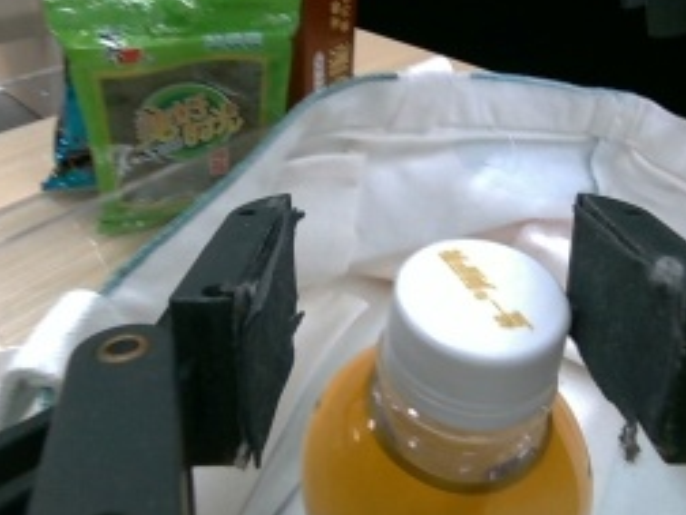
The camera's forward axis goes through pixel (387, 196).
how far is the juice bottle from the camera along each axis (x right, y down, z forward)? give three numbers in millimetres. [8, 34, 84]
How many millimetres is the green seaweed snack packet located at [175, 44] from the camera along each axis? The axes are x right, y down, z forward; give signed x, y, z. [-101, -73, 282]
